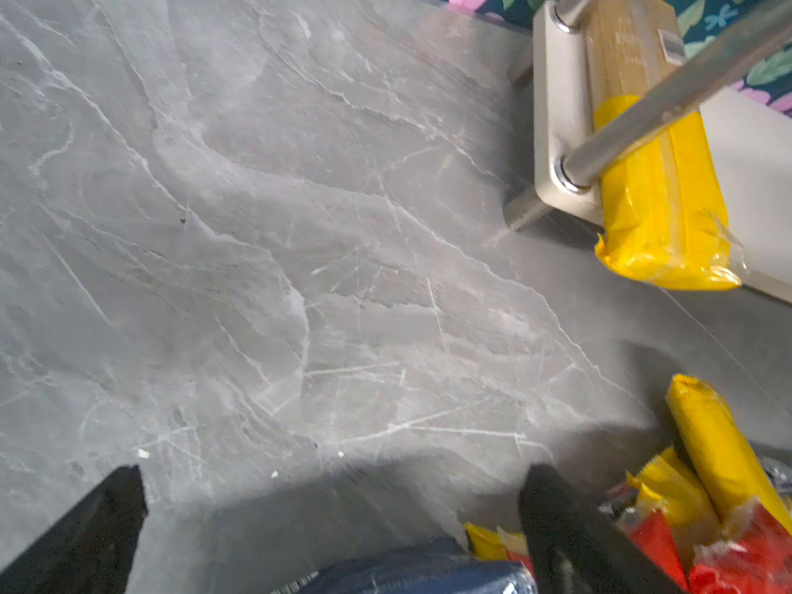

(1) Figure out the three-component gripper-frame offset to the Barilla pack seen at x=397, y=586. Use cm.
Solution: right by 2.4 cm, down by 11.1 cm, forward by 3.6 cm
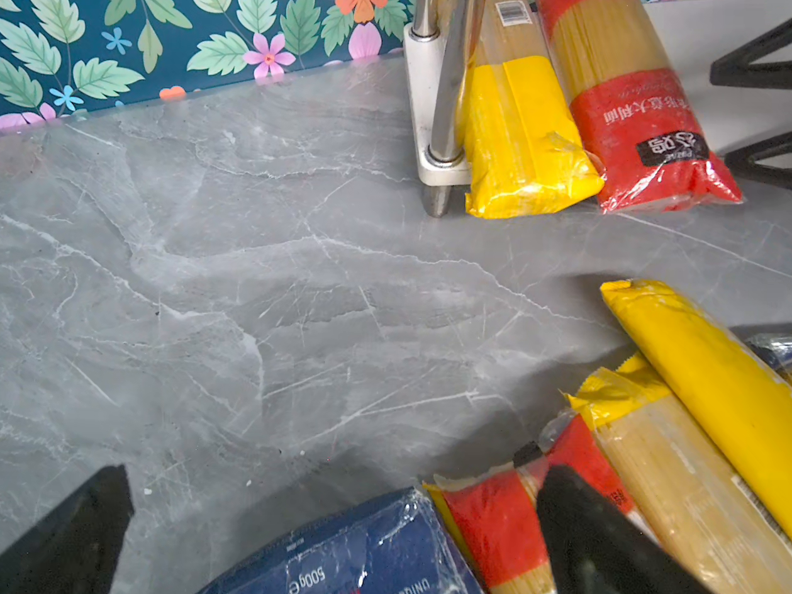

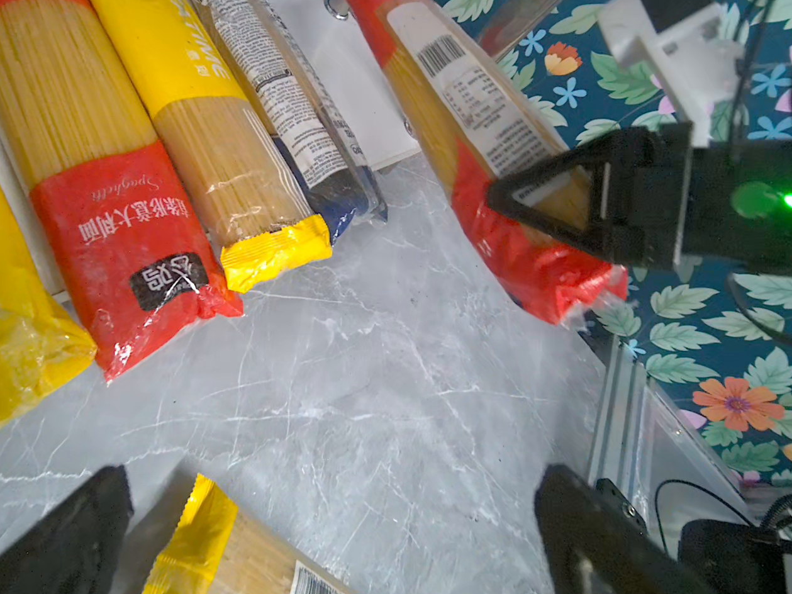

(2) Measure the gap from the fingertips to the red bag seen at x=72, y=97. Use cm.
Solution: around 24.3 cm
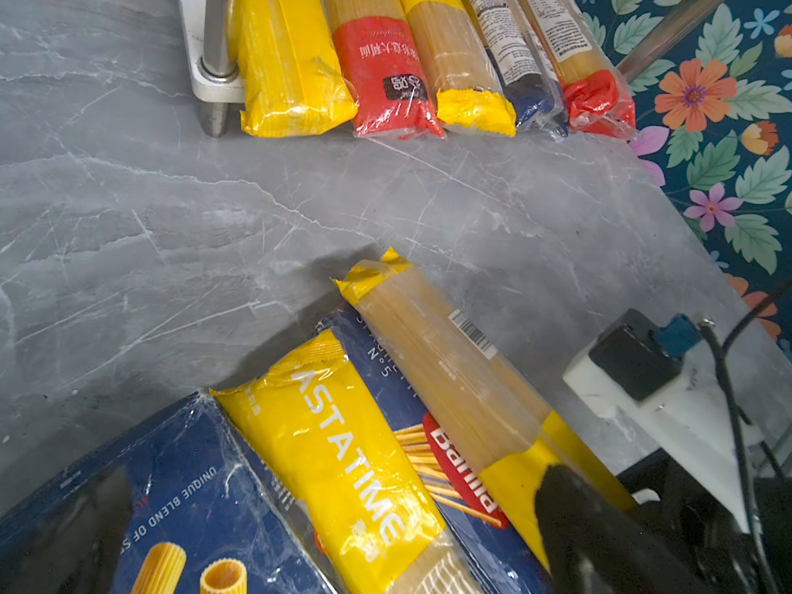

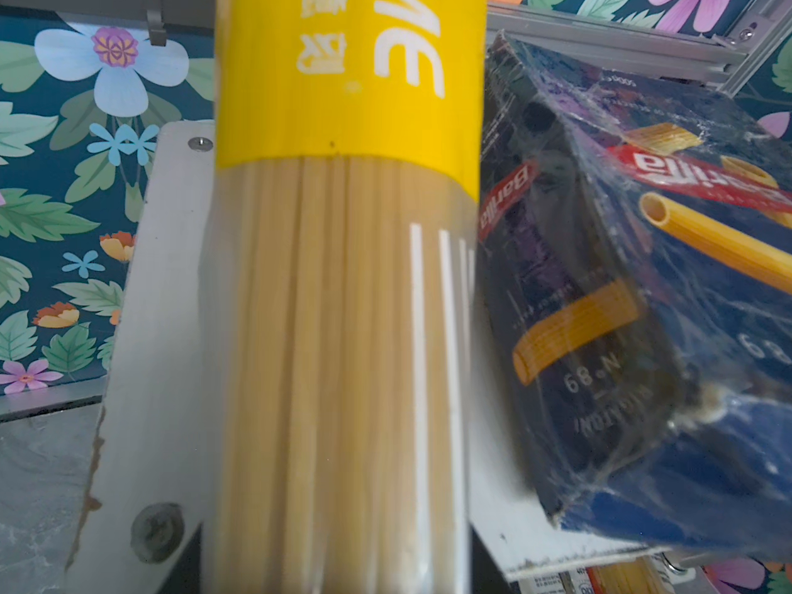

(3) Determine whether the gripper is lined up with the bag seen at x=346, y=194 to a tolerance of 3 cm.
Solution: no
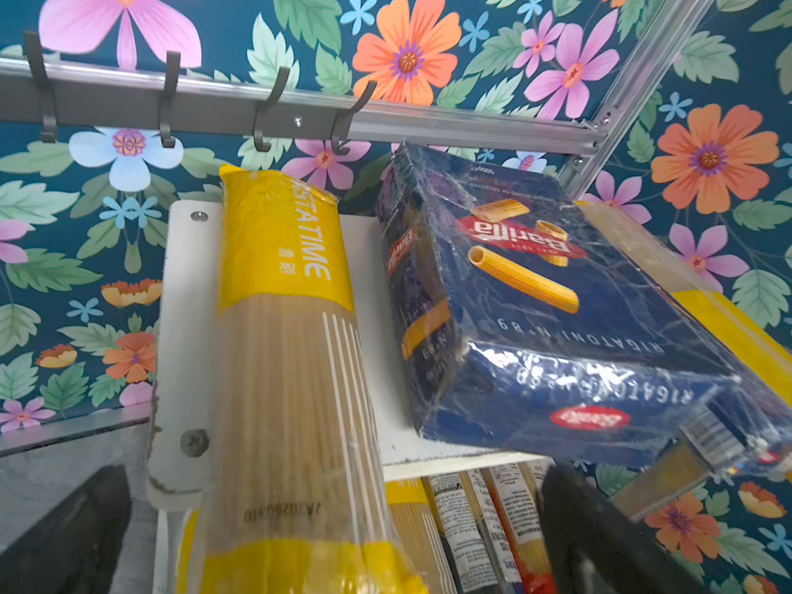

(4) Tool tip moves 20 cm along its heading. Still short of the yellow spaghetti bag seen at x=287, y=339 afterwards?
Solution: no
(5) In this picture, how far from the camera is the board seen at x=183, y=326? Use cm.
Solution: around 23.0 cm
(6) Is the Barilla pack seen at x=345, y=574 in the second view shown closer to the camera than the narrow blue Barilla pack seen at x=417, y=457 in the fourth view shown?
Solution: yes
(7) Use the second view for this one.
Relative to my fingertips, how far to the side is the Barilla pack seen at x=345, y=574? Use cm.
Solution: right by 0.2 cm
